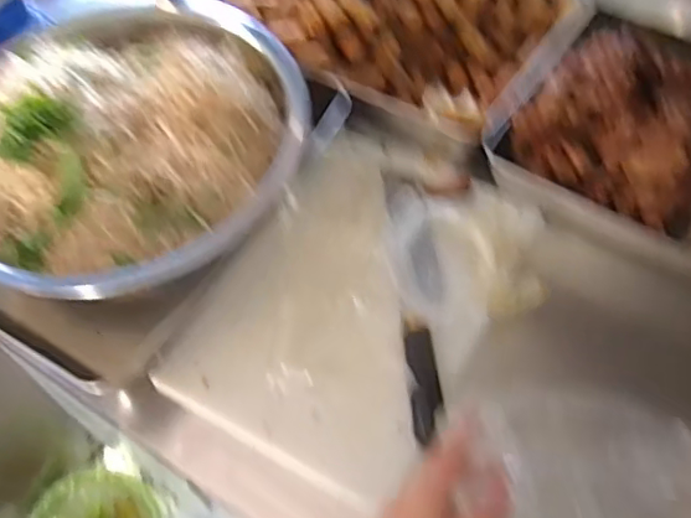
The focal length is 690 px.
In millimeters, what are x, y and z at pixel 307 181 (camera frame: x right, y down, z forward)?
(-38, -77, 688)

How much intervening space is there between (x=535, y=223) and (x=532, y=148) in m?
0.077

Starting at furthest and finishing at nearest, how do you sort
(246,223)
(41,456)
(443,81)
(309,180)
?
(41,456) > (443,81) > (309,180) > (246,223)

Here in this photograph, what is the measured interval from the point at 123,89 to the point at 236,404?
320mm

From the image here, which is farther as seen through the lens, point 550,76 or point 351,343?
point 550,76

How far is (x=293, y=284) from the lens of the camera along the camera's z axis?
64.5 centimetres

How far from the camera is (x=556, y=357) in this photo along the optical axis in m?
0.727

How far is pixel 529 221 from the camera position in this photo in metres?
0.712

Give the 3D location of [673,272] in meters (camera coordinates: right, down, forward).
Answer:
(0.319, 0.013, 0.677)

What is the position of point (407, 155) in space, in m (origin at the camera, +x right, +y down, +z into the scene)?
(0.070, -0.118, 0.785)

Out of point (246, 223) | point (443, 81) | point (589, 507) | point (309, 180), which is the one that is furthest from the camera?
point (443, 81)

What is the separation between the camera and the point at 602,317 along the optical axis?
2.330ft

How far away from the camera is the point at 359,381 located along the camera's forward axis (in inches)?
24.17

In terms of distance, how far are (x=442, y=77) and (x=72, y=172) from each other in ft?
1.496

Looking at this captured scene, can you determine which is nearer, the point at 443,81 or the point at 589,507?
the point at 589,507

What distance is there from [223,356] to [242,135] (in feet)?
0.683

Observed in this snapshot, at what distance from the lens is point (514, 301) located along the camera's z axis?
0.633 m

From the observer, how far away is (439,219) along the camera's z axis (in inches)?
24.95

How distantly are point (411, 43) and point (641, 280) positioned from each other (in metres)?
0.372

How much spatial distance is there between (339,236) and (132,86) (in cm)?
25.3

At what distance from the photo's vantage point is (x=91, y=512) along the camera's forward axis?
1173 millimetres

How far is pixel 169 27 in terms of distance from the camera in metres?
0.749
